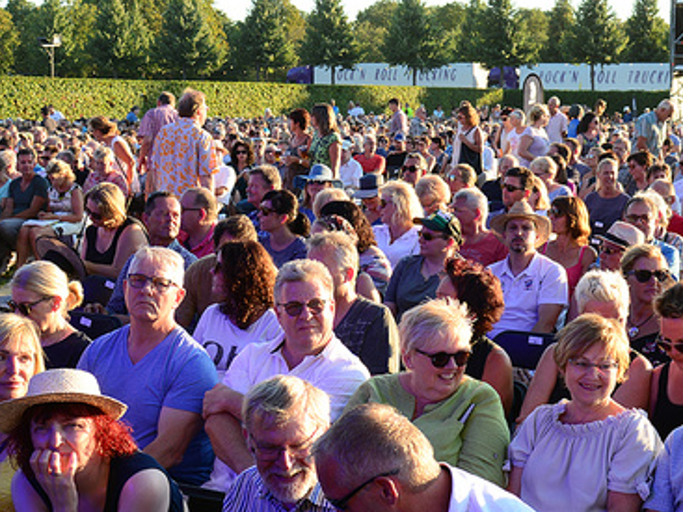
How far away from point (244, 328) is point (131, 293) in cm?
73

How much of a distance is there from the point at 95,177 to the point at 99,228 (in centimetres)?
490

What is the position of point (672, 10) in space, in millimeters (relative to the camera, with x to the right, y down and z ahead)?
(11099, -8225, 37124)

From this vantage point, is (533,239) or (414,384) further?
(533,239)

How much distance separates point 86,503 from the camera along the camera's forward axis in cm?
343

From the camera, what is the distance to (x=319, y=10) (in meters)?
61.4

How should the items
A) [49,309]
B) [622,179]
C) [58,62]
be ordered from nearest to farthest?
1. [49,309]
2. [622,179]
3. [58,62]

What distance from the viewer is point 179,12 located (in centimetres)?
6111

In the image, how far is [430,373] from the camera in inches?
155

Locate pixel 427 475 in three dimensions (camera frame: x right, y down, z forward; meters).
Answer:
(0.20, 0.51, 2.58)

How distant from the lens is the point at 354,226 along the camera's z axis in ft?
24.1

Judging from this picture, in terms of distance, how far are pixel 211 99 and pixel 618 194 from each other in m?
43.0

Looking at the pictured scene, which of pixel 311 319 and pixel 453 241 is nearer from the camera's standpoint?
pixel 311 319

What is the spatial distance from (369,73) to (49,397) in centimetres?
6206

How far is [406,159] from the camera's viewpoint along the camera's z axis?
13297 millimetres

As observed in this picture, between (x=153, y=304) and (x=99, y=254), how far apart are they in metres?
3.87

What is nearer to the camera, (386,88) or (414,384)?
(414,384)

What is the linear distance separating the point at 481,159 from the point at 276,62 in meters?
51.5

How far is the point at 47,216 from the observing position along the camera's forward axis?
1338 cm

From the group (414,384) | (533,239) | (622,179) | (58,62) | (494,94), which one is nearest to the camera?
(414,384)

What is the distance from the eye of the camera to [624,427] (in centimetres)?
374

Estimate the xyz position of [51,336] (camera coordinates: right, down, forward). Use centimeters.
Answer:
(-133, 37, 526)

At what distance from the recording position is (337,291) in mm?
5456
